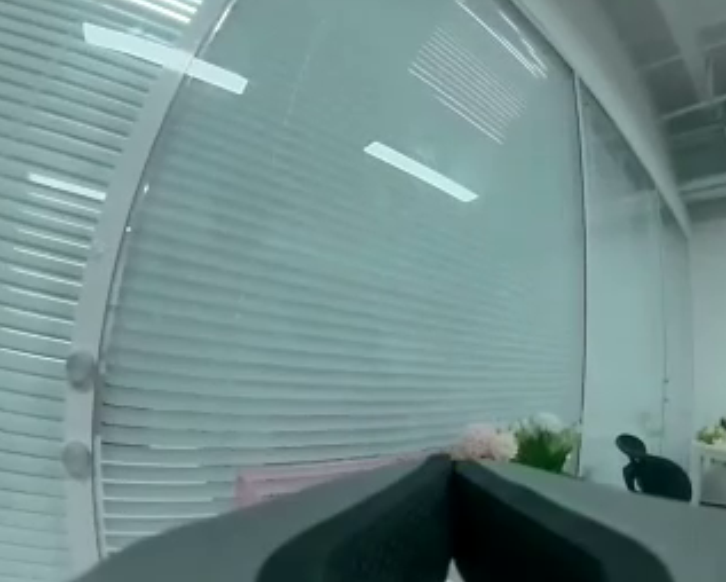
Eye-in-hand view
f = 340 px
distance from camera to the organizer @ (275,484) (millimeters) = 393
camera depth of point (136,211) (millimeters) = 388
point (663,344) distance to camera (millimeters) = 1376
point (717,406) depth value (millimeters) = 1780
camera distance point (527,53) minus point (514,264) (millimeters) = 172
Distance (the organizer @ (275,484), point (527,53)) (millimeters) = 1280
point (195,67) distance to camera (millimeters) = 426
point (651,354) z distance from camera (millimeters) = 1247
